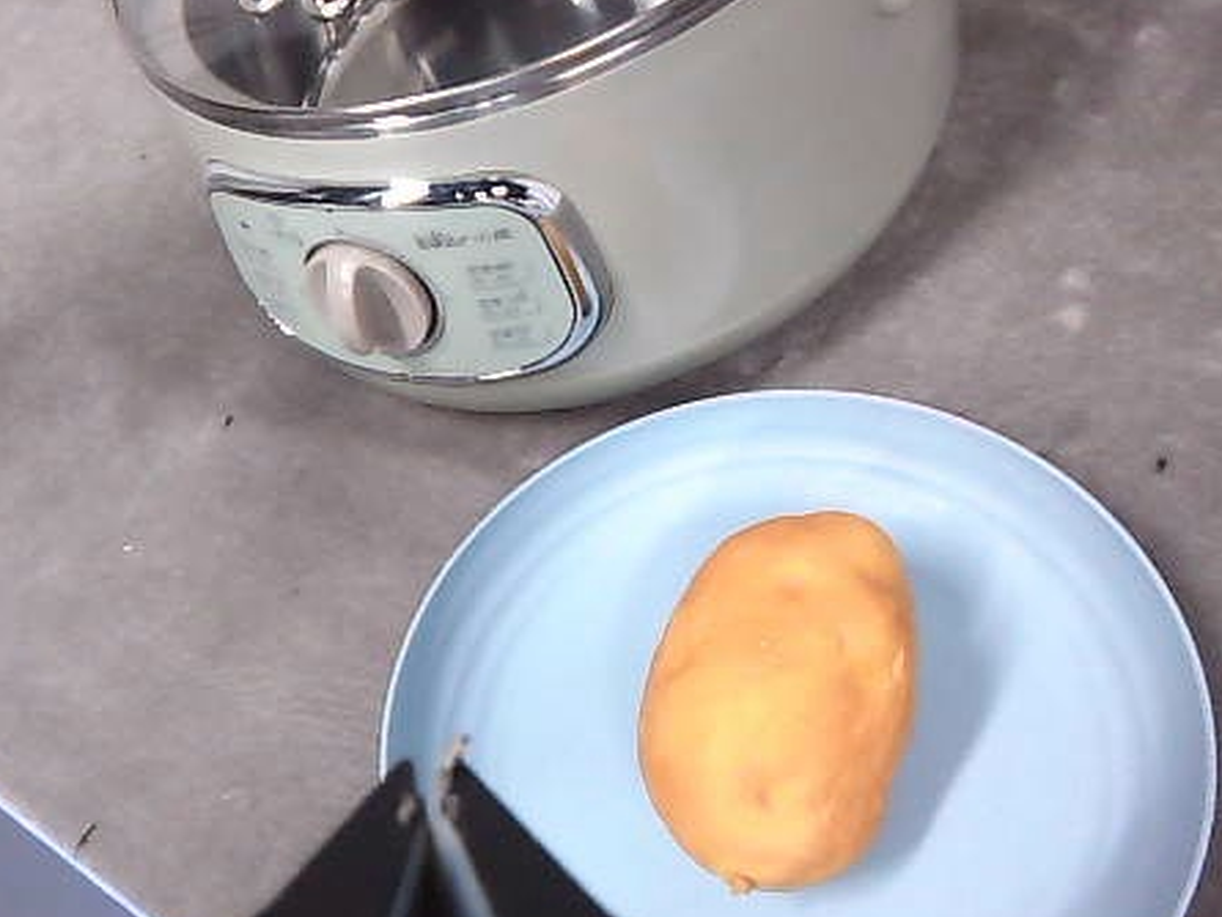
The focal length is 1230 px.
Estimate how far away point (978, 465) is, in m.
0.33
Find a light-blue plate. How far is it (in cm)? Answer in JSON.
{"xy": [1069, 558], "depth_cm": 31.6}
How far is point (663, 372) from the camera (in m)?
0.38
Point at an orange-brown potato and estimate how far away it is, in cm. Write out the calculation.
Location: (781, 695)
Opposite edges: (779, 514), (779, 890)
Size in the image = 890 - 514 = 376 px
True size ≈ 9.0 cm
Depth = focal length · true size / size in the image = 1230 · 9.0 / 376 = 29.4 cm
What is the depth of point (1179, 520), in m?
0.33
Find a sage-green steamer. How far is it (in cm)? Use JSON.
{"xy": [685, 201], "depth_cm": 32.5}
